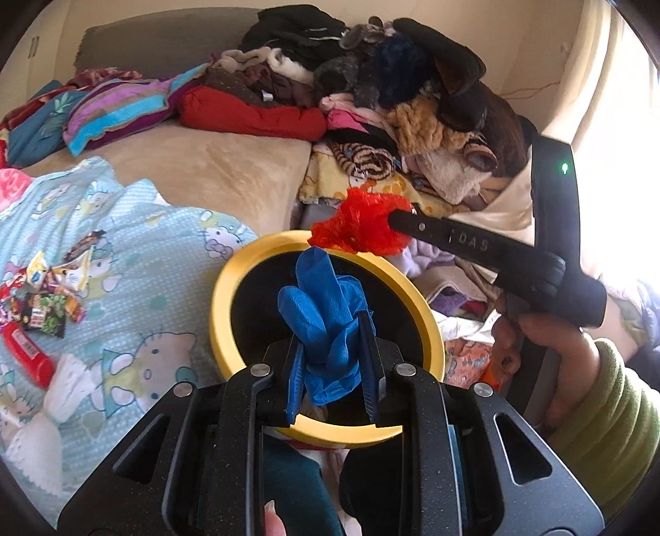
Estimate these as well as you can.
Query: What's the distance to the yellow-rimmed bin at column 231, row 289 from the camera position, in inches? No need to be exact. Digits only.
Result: 9
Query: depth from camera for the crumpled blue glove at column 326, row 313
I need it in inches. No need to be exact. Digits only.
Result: 4
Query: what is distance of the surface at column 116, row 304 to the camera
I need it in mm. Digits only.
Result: 199
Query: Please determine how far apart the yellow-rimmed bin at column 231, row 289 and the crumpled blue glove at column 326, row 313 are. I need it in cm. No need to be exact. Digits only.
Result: 16
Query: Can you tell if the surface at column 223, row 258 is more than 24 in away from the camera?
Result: No
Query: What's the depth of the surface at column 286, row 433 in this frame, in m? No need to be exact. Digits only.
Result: 0.16
